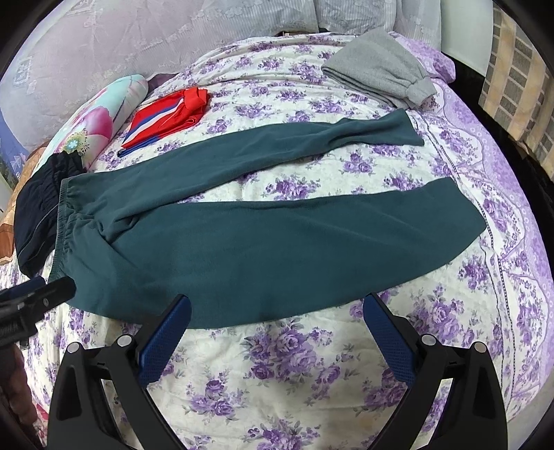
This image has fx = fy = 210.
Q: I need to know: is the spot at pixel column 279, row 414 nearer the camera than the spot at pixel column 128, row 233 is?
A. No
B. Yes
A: B
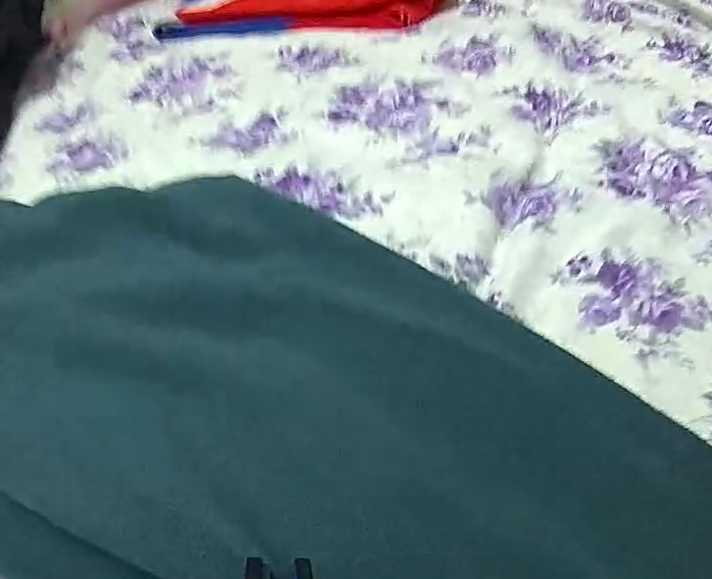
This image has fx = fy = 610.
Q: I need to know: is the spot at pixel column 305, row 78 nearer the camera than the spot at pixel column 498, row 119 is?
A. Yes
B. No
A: B
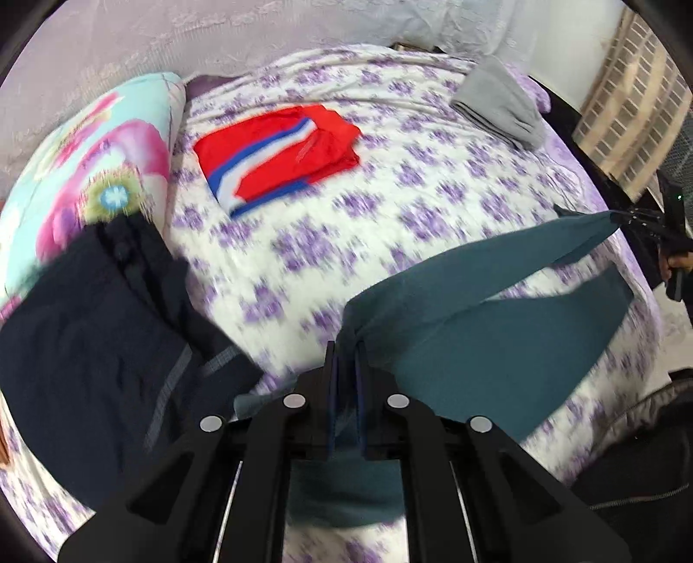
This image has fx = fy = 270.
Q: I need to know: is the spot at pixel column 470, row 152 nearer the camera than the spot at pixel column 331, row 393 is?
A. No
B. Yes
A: A
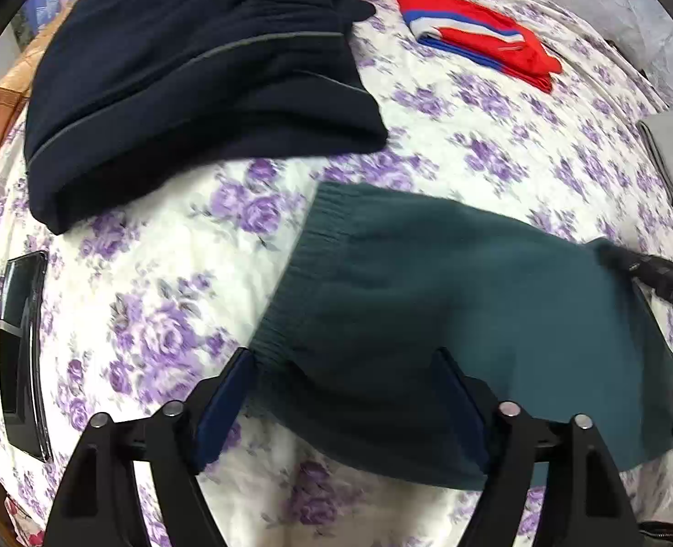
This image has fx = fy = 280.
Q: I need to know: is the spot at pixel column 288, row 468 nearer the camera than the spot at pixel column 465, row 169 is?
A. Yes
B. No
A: A
